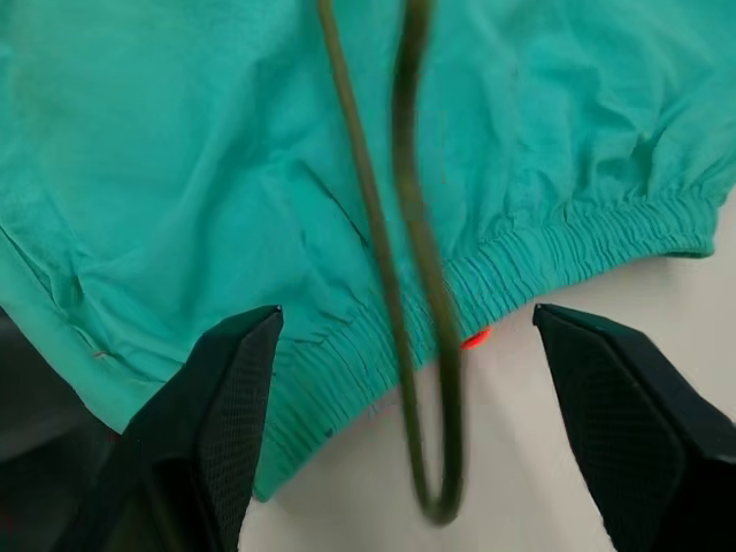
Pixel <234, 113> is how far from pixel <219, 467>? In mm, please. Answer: That's roughly 113 mm.
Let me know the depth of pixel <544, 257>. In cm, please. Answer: That's 14.0 cm.
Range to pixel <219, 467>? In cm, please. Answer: 6.4 cm.
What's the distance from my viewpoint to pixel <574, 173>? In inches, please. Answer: I'd estimate 6.0 in.
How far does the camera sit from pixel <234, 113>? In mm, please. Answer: I'd estimate 143 mm.
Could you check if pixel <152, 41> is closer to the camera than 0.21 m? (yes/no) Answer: Yes.
